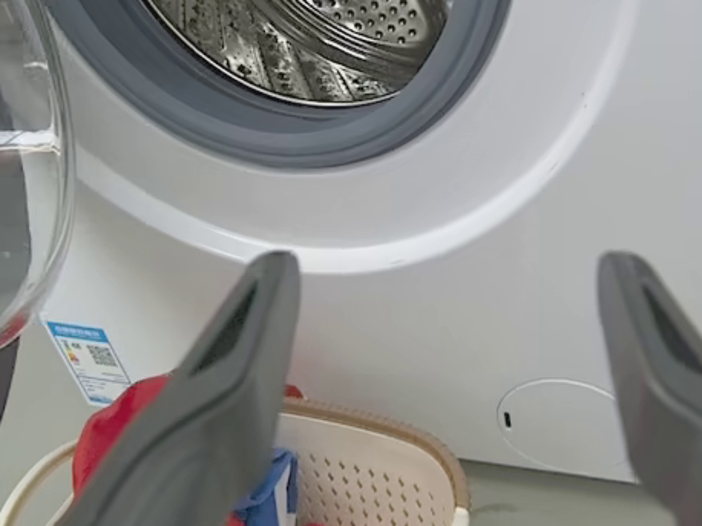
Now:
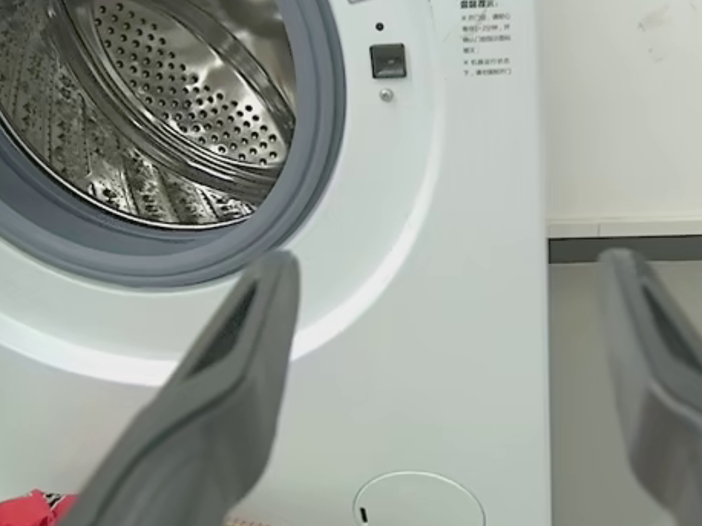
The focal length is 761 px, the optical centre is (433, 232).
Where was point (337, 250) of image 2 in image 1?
[497, 133]
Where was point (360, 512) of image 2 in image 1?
[505, 417]
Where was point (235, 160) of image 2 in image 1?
[372, 38]
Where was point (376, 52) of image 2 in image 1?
out of view
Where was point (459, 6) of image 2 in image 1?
out of view
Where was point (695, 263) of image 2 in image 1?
out of view
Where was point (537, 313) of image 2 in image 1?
out of view
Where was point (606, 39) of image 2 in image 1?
out of view
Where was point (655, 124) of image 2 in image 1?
out of view
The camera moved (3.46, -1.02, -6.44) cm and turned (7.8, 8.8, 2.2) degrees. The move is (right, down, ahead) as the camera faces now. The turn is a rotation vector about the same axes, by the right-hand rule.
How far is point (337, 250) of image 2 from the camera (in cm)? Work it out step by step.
Same point in image 1: (497, 133)
Lens distortion: small
With the camera's turn undone = (497, 133) rotated by (-7.8, -8.8, -2.2) degrees = (378, 237)
Parallax in x = 378 - 337 = 41 px
Pixels from centre = 378 - 433 = -55 px
Depth = (focal length * move right - pixels from centre * move ahead) / parallax = (761 * 3.46 - (-55) * (-6.44)) / 41 = (2633.06 - 354.2) / 41 = 2278.86 / 41 = 55.6 cm
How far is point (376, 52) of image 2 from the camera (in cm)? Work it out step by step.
Same point in image 1: out of view, so can't triangulate
Depth: about 48.2 cm
